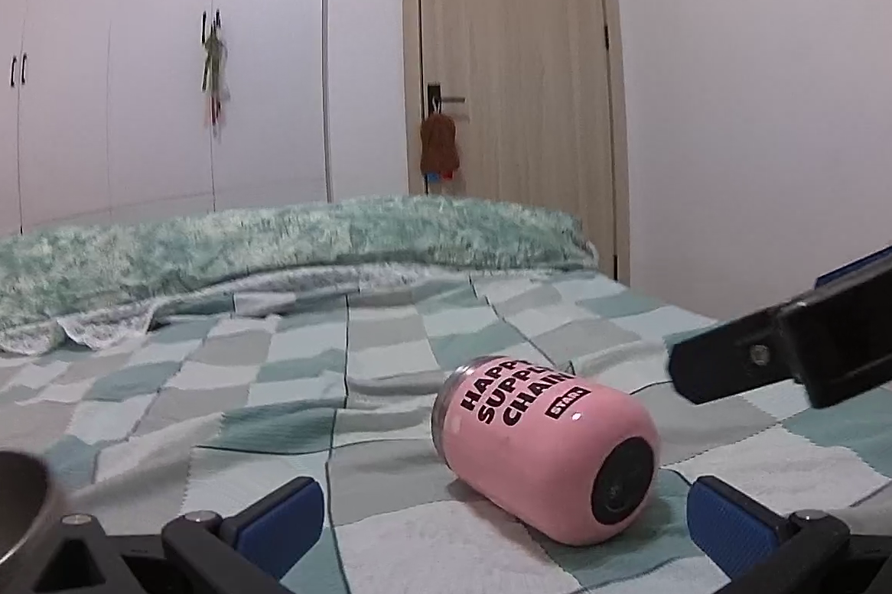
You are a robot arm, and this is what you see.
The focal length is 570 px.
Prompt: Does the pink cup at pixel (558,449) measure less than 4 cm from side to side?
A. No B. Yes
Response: A

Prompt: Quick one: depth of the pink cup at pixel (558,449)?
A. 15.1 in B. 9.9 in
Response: B

